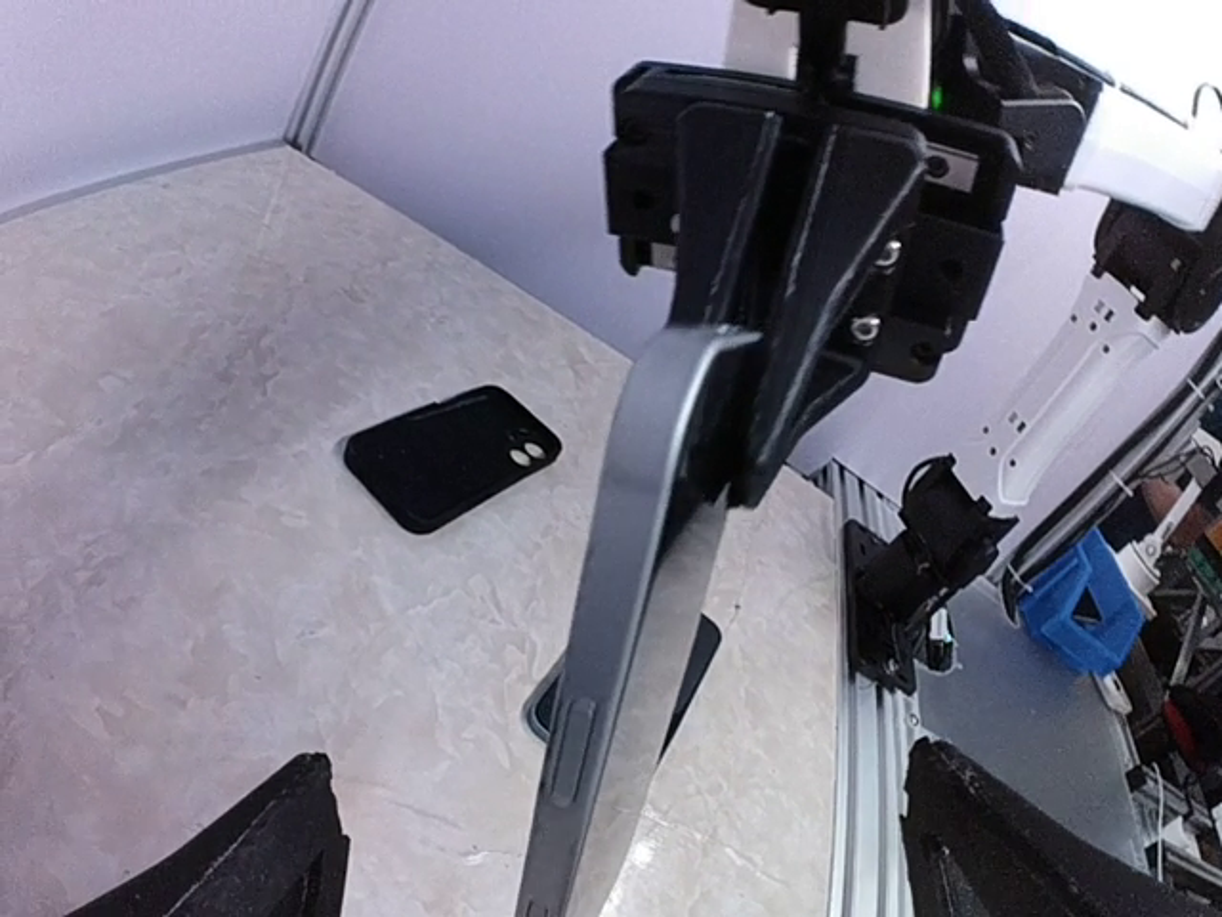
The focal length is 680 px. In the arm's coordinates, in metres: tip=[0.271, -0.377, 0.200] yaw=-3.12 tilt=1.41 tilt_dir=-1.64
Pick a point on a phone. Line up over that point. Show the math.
Phone: at (640, 633)
Going straight down, the gripper lands: below the picture
Gap right in the picture: about -0.016 m
Gap up in the picture: about 0.002 m
Picture right, in the arm's axes = (cos(yaw), sin(yaw)) = (cos(-3.12), sin(-3.12)) = (-1.000, -0.022)
Picture up, in the arm's axes = (-sin(yaw), cos(yaw)) = (0.022, -1.000)
Move = gap right * picture right + gap up * picture up = -0.016 * (-1.000, -0.022) + 0.002 * (0.022, -1.000) = (0.016, -0.002) m
New position = tip + move = (0.271, -0.377) + (0.016, -0.002) = (0.287, -0.379) m
Length of the move = sqrt(0.016^2 + (-0.002)^2) = 0.016 m
Already lined up (within 0.02 m)? 0.016 < 0.02, so yes
